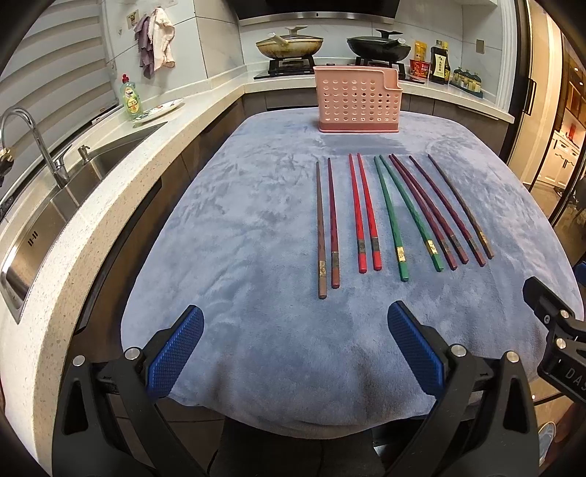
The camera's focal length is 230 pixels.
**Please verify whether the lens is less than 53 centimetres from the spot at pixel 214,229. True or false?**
True

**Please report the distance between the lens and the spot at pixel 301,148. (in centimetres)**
Around 40.3 centimetres

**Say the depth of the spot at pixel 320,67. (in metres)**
Around 0.361 metres

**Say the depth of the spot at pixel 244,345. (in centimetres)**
Around 17.9 centimetres

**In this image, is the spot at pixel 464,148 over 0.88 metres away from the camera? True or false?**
False

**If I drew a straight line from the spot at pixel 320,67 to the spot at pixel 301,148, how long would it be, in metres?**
Around 0.186 metres

